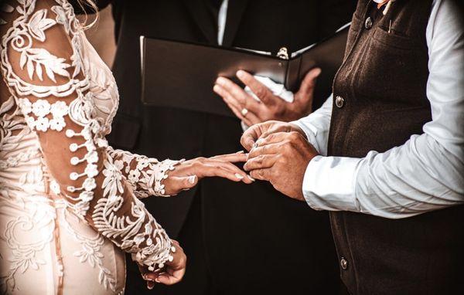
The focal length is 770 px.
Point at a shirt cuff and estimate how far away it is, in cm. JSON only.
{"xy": [332, 183], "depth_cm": 137.2}
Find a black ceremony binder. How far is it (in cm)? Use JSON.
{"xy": [209, 62], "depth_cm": 161.5}
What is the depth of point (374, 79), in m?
1.34
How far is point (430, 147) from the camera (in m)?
1.26
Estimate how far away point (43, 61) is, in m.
1.22
